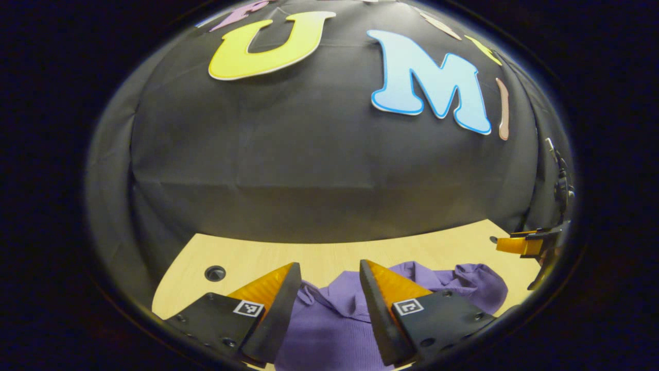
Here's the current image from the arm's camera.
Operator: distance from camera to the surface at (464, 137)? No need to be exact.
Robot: Approximately 0.34 m.
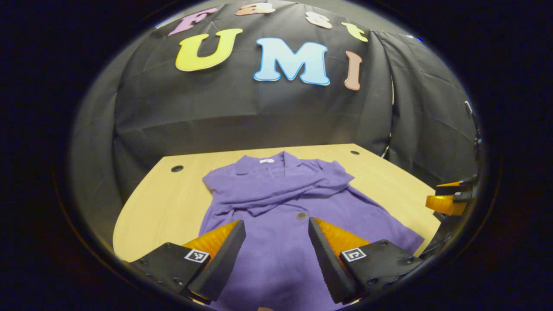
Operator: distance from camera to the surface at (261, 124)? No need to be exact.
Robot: Approximately 0.69 m.
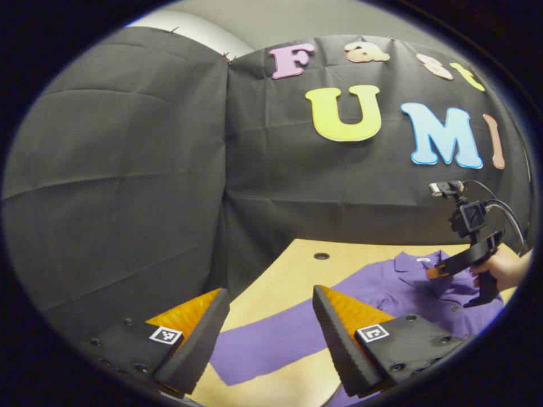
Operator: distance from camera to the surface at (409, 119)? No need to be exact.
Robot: Approximately 0.54 m.
